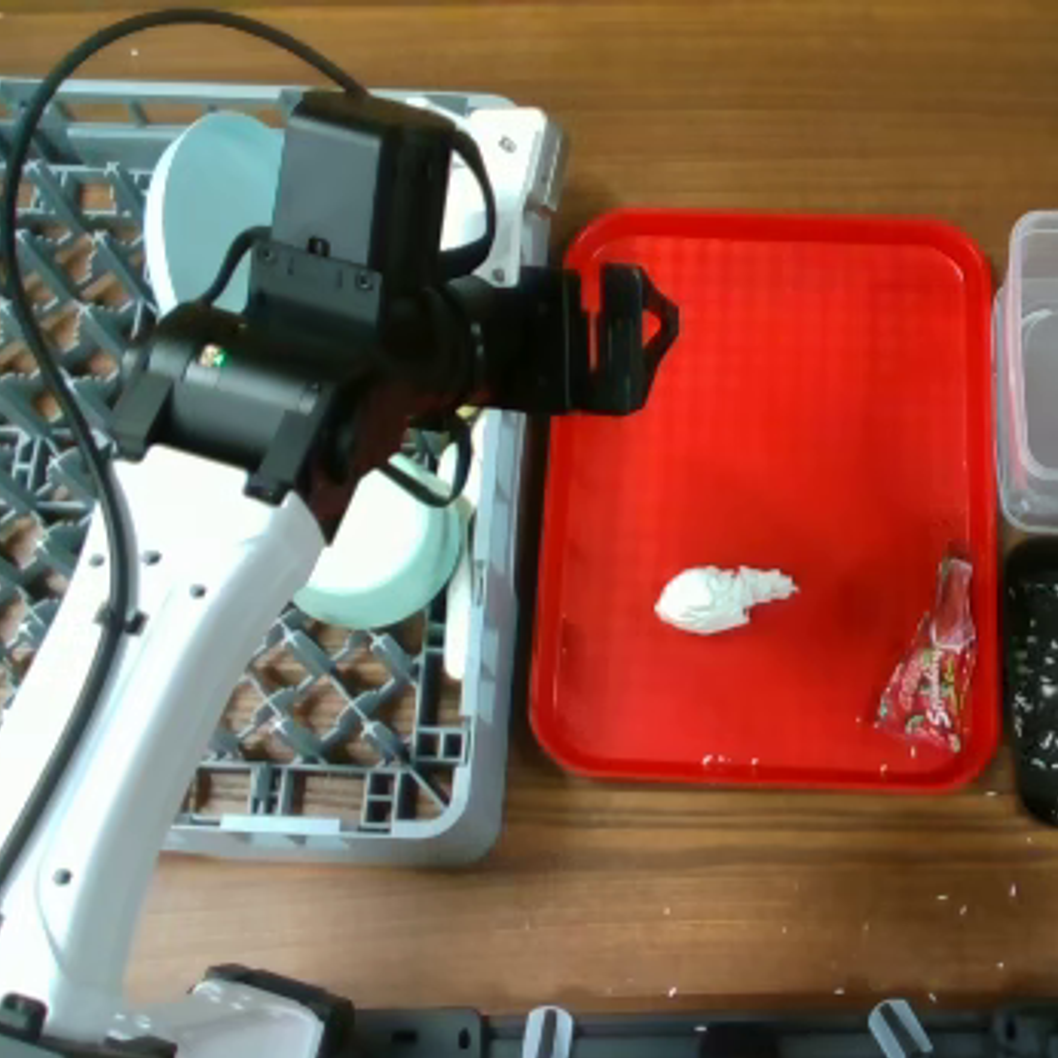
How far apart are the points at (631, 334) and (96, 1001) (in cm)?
33.8
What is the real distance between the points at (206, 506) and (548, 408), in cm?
20.0
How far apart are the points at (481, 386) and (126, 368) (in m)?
0.16
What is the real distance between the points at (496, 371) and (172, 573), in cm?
20.3
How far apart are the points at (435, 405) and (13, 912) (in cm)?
26.2
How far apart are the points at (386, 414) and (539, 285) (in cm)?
12.7
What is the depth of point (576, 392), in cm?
61.7
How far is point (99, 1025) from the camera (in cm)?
41.7
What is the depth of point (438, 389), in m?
0.58
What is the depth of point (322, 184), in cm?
49.4
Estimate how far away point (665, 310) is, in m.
0.67
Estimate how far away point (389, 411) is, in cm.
50.7
